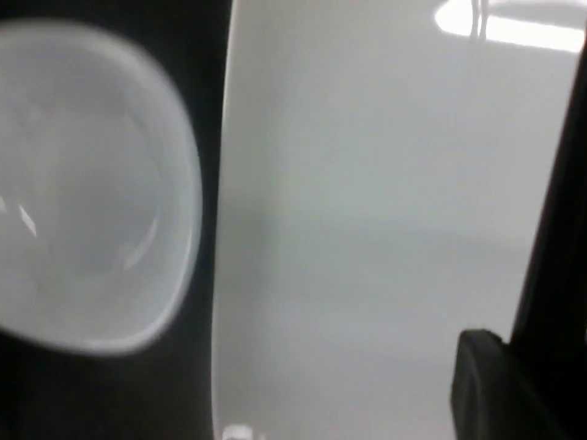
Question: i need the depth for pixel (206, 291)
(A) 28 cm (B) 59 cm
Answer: A

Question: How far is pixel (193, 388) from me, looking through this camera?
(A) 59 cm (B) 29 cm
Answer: B

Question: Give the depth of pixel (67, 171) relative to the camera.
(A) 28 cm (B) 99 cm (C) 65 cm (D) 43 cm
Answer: A

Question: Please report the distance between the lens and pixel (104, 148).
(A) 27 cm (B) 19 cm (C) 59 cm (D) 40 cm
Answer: A

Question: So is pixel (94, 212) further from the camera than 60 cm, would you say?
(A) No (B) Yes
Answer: A

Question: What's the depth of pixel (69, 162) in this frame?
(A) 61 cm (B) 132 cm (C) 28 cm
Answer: C

